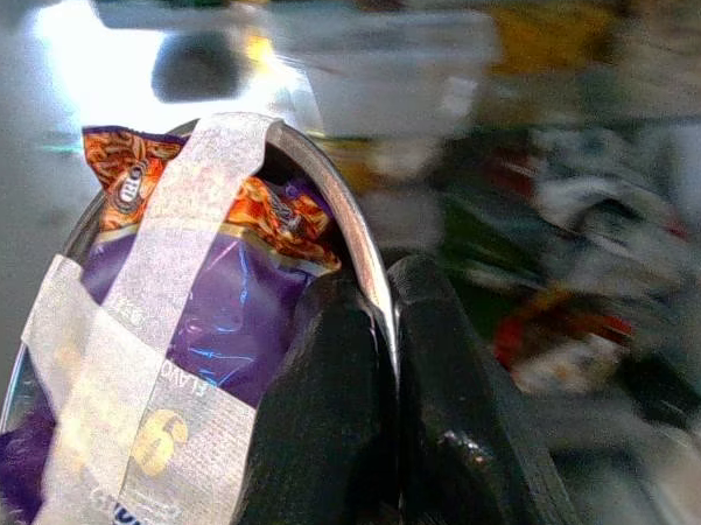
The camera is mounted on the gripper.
Q1. depth of the metal bowl at [365, 272]
(Unit: cm) Reply in plain English.
A1. Seen from the camera, the metal bowl at [365, 272] lies at a depth of 9.3 centimeters.

Q2. Please tell me the depth of point [499, 232] as seen from the camera. (Unit: cm) Reply in plain English.
A2. The z-distance from the camera to point [499, 232] is 45.5 centimeters.

Q3. Under 16 centimeters from the camera, point [374, 14]?
A3. no

Q4. Not the pixel distance, the real one: how far is point [106, 373] from the metal bowl at [365, 272]? (Unit: cm) Reply in plain English.
A4. The straight-line distance between point [106, 373] and the metal bowl at [365, 272] is 8.0 centimeters.

Q5. Find the depth of point [106, 373]. (Unit: cm) Reply in plain English.
A5. The camera is separated from point [106, 373] by 12.6 centimeters.

Q6. How much further from the camera does point [682, 261] appear to be than point [379, 286]? (Unit: cm) Reply in plain English.
A6. How much farther point [682, 261] is than point [379, 286] from the camera: 29.5 centimeters.

